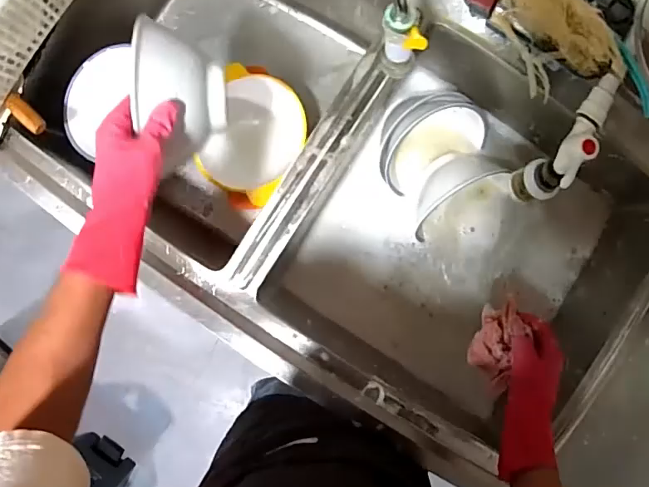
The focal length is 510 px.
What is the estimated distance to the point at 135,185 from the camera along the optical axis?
43.1 centimetres

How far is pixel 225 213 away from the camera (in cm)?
95.3

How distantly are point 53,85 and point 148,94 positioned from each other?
0.46m

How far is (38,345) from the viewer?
382mm

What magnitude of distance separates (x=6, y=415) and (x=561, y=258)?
2.890 feet

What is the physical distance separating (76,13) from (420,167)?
25.44 inches

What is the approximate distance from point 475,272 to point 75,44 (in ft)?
2.67

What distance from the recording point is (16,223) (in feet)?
4.83

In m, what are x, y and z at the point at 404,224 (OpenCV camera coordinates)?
(0.138, -0.033, 0.873)

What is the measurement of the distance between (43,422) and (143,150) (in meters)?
0.26

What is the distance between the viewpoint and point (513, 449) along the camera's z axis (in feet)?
1.73

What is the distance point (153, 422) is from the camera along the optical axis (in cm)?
148.4

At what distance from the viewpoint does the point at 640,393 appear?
0.63m

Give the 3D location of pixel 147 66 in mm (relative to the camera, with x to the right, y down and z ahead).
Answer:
(-168, -172, 451)

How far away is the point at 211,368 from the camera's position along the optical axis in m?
1.41

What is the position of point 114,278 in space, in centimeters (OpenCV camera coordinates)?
(-18.3, 3.1, 42.1)

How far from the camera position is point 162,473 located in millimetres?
1498

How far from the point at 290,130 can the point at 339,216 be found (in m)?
0.17

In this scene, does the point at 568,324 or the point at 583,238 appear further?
the point at 583,238
